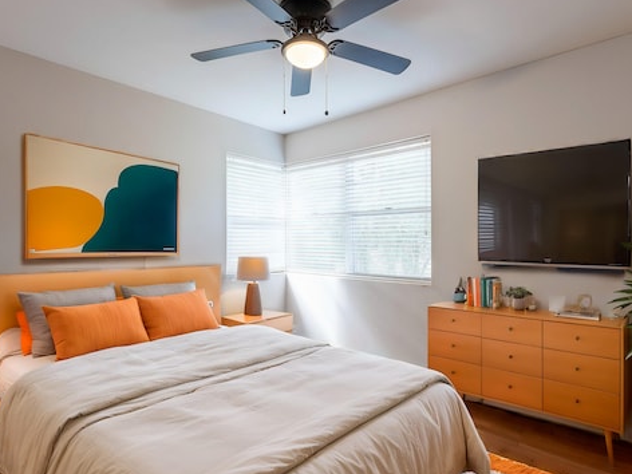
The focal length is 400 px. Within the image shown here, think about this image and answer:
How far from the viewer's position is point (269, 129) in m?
4.64

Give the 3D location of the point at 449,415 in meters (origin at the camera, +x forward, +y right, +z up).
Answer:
(1.86, 0.63, -0.84)

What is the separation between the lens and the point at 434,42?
2.71 metres

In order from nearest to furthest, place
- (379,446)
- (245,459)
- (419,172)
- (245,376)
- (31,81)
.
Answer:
(245,459) < (379,446) < (245,376) < (31,81) < (419,172)

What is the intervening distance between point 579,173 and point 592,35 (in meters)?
0.88

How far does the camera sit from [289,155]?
4798 millimetres

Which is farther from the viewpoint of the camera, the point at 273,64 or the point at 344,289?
the point at 344,289

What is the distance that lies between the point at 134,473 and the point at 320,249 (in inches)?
133

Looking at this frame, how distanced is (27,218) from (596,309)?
401cm

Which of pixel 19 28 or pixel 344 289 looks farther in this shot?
pixel 344 289

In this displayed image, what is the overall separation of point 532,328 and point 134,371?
8.13ft

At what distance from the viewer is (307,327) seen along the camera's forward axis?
454cm

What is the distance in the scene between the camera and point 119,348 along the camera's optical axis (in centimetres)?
244

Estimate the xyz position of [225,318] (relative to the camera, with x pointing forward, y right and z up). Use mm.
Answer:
(3911, -891, -801)

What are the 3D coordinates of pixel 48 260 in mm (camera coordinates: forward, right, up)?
(2955, -1985, -177)

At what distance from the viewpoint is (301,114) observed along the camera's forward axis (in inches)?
163

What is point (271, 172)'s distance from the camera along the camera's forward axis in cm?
471

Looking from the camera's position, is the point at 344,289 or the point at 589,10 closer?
the point at 589,10

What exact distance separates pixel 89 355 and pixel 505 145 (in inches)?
128

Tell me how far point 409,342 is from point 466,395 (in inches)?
26.5

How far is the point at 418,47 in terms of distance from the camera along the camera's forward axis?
2.78 meters

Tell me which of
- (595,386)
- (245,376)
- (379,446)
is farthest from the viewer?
(595,386)

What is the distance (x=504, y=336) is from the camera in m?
2.80
